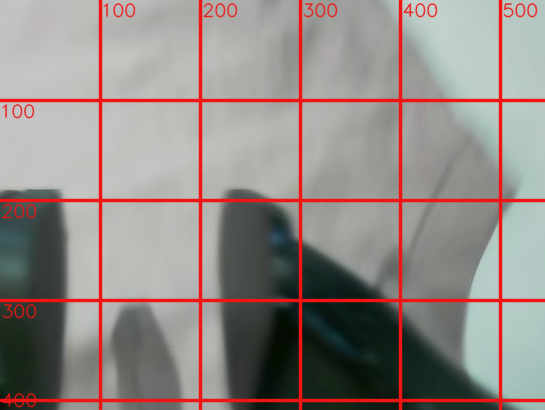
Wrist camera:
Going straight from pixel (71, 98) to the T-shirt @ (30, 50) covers 1.2 in.
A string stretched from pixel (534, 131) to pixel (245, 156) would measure 3.5 in.
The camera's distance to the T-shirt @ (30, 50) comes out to 8.4 in.
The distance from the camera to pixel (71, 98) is 8.0 in.
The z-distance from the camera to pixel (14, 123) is 8.0 in.
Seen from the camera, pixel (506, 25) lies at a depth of 8.0 in.
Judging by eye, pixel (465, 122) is 7.6 in from the camera.
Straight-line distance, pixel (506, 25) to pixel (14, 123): 6.9 in.
